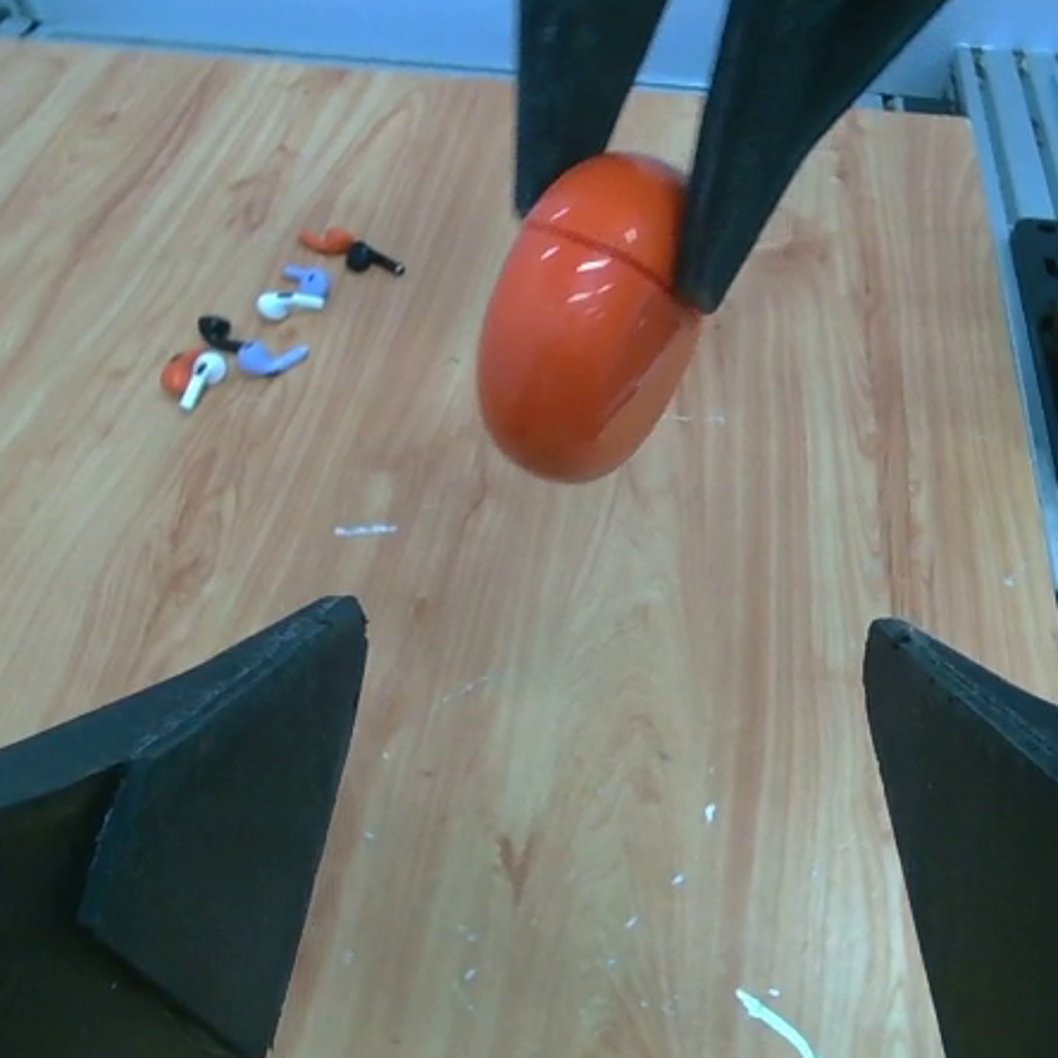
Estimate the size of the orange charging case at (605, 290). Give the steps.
Actual size ≈ 4.6 cm
Edge pixels: (532, 470), (659, 162)
Size in the image = √((659 - 532)² + (470 - 162)²) = 333 px
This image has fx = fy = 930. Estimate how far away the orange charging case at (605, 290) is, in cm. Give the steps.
Depth = focal length · actual size / size in the image = 930 · 4.6 / 333 = 12.8 cm
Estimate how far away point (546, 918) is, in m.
0.31
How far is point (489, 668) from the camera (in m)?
0.36
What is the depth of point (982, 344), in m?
0.48
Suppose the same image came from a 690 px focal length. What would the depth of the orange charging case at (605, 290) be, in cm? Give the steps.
Depth = focal length · actual size / size in the image = 690 · 4.6 / 333 = 9.5 cm
